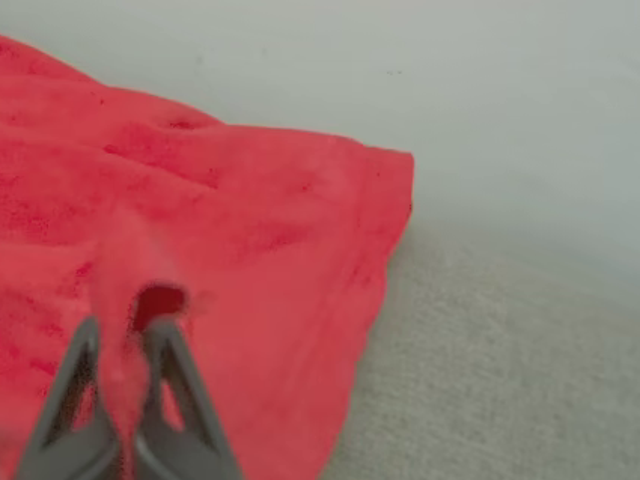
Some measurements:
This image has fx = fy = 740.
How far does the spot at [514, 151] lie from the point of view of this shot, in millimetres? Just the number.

434

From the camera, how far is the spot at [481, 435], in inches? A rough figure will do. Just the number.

9

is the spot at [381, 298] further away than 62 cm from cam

no

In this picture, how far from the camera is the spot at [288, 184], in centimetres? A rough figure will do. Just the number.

28

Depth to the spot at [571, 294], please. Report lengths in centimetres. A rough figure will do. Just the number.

31

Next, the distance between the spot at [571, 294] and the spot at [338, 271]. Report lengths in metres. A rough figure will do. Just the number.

0.10

